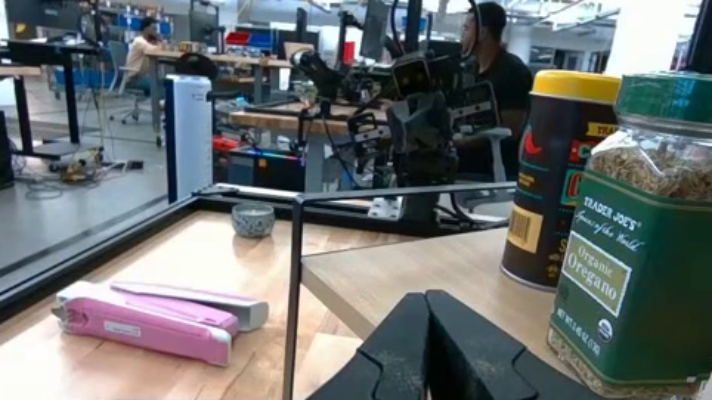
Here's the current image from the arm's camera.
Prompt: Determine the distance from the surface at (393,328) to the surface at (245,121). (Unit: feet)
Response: 8.4 feet.

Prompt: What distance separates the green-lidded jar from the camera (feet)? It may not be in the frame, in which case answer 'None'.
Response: 0.5 feet.

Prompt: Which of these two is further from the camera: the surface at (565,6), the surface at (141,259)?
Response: The surface at (565,6).

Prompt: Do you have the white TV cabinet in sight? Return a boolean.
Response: False

